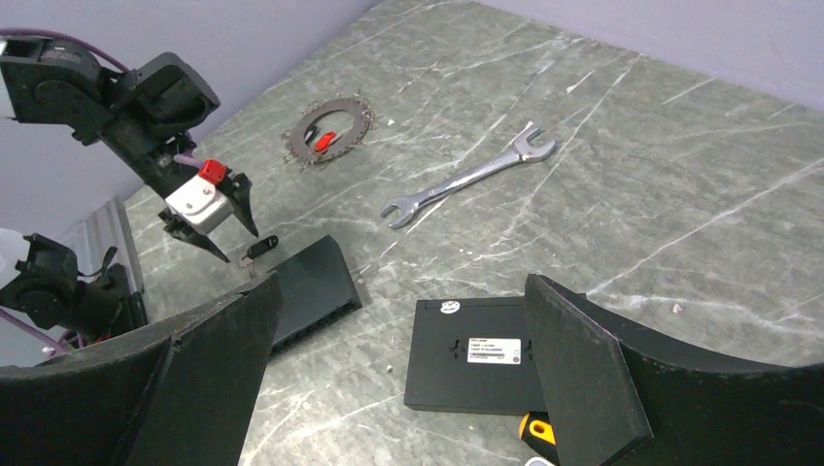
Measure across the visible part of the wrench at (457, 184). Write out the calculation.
True size ≈ 17.9 cm
Opposite edges: (398, 216), (531, 145)
Size in the image = √((531 - 398)² + (216 - 145)²) = 151 px
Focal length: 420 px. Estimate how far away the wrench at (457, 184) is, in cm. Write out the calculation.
Distance = focal length × true size / size in the image = 420 × 17.9 / 151 = 49.8 cm
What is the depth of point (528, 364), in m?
0.351
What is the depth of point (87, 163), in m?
0.735
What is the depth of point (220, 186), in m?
0.421
